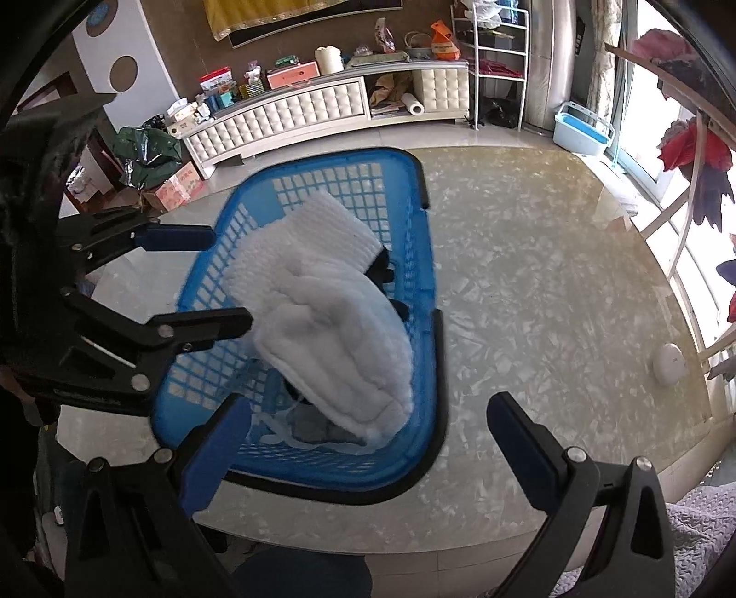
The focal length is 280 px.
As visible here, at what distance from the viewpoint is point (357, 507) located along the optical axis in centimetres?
20.6

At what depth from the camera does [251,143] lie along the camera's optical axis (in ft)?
4.566

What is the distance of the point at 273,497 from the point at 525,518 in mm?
235

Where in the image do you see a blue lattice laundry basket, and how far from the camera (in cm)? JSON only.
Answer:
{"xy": [428, 294], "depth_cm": 14.7}

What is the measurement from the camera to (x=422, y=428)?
11.2cm

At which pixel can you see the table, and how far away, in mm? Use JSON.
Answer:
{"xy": [551, 276], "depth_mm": 287}

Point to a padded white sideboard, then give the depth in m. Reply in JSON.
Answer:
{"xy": [284, 119], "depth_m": 1.300}

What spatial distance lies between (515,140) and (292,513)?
71.43 inches

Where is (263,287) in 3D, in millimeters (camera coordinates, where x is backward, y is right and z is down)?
(-223, -88, -22)

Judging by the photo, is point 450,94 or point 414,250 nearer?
point 414,250

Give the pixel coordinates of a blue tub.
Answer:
[582, 131]

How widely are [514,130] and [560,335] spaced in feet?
5.582

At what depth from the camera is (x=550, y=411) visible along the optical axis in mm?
216

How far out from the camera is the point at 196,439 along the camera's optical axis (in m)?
0.070

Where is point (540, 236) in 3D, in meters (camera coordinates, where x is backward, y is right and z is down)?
(-0.319, 0.230, -0.104)

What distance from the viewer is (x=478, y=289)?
0.294m

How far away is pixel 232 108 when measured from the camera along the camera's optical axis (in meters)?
1.153

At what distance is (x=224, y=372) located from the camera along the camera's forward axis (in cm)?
21.2

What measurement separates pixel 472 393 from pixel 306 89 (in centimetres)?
163.2

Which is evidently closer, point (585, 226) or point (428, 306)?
point (428, 306)

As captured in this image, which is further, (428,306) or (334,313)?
(334,313)
